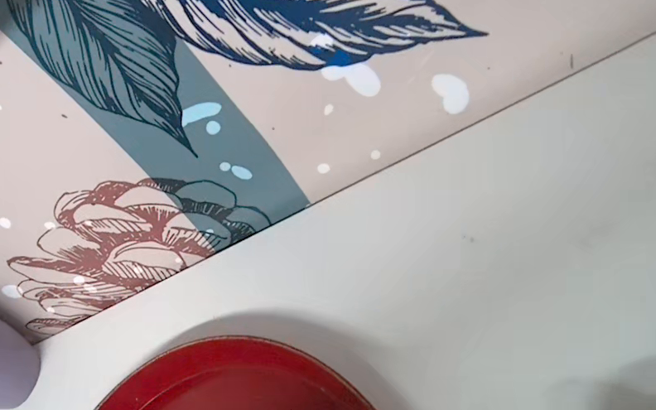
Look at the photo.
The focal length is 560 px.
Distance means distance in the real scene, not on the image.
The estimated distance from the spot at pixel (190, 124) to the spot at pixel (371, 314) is 16.8 centimetres.
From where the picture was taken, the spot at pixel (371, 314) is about 35.5 centimetres away.
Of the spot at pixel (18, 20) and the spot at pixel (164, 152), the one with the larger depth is the spot at pixel (164, 152).
